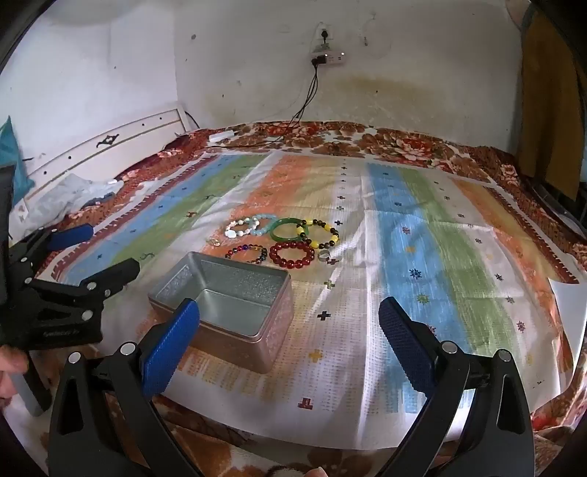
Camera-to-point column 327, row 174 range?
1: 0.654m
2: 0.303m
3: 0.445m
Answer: 1
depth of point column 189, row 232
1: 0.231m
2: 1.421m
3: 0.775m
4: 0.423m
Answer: 4
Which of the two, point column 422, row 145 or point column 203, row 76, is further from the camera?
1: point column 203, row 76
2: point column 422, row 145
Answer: 1
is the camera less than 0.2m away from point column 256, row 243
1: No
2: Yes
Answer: 1
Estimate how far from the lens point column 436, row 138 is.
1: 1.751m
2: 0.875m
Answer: 2
